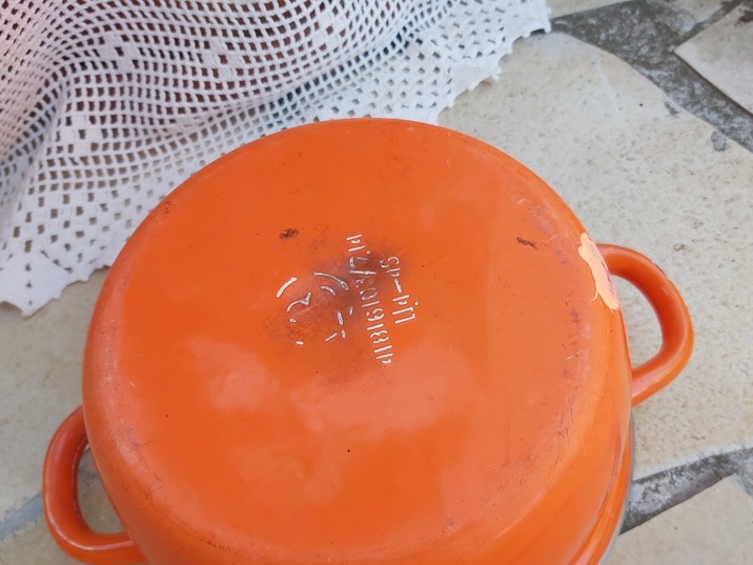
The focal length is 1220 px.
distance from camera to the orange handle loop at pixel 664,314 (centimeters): 50.8
